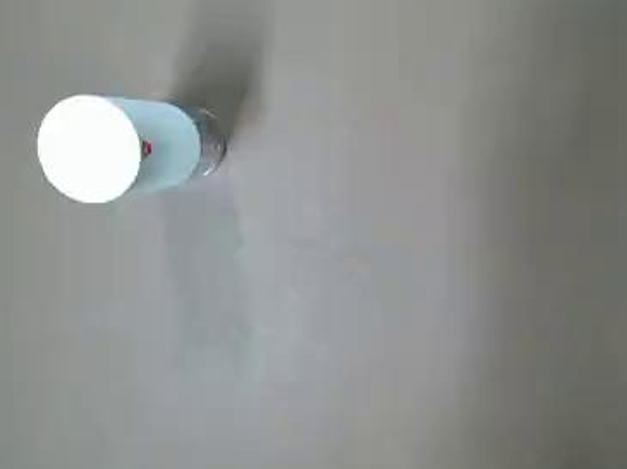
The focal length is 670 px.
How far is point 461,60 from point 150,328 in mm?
345

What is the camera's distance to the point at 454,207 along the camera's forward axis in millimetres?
541

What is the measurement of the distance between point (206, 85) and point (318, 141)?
100mm

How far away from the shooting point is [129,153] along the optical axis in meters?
0.383

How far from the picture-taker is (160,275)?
22.95 inches

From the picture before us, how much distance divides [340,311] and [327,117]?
161mm

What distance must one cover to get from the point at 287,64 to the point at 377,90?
0.074 meters

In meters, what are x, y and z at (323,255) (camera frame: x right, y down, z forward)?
(0.009, 0.018, 0.562)

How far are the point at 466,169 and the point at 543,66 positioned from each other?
0.099m

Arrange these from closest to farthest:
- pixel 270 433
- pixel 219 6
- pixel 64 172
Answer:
pixel 64 172 → pixel 219 6 → pixel 270 433

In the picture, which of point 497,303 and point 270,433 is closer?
point 497,303

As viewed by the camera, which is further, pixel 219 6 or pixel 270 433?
pixel 270 433

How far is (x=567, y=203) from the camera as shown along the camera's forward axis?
529mm

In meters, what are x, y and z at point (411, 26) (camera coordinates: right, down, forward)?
(0.077, -0.162, 0.527)

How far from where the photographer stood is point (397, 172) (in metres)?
0.544

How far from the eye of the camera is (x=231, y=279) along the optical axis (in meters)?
0.575

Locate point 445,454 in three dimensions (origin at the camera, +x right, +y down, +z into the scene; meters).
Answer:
(0.117, 0.195, 0.573)

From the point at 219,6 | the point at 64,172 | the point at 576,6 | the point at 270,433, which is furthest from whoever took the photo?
the point at 270,433

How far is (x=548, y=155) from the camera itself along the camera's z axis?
52.6 centimetres

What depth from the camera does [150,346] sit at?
0.593 metres

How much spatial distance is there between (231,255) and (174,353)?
0.338ft

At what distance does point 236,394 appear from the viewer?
0.590 metres
